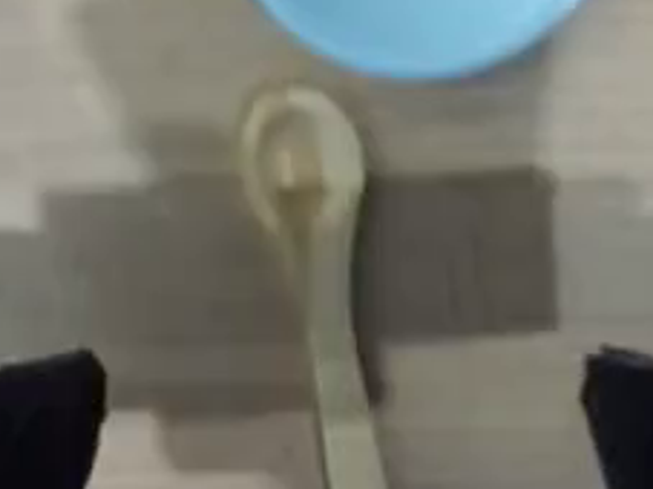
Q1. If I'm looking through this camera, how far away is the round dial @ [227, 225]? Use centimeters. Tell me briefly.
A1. I don't see the round dial anywhere in the frame.

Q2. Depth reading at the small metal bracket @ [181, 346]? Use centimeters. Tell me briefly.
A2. No small metal bracket in view, so I can't say.

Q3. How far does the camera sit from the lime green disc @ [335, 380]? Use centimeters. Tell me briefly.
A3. I can't tell, because I don't see any lime green disc.

